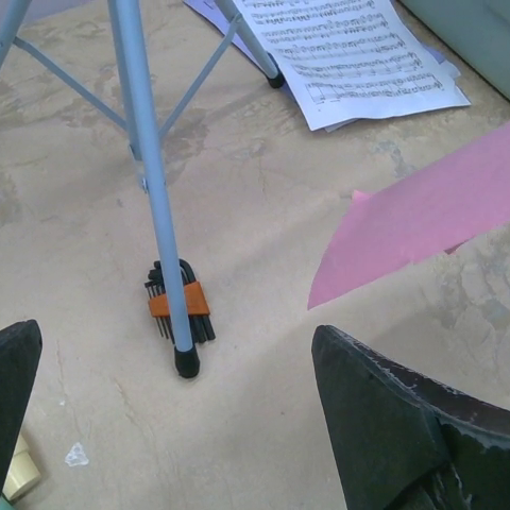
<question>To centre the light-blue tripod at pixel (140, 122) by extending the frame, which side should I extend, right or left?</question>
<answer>left</answer>
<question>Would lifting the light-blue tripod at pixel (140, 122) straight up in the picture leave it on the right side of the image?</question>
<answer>no</answer>
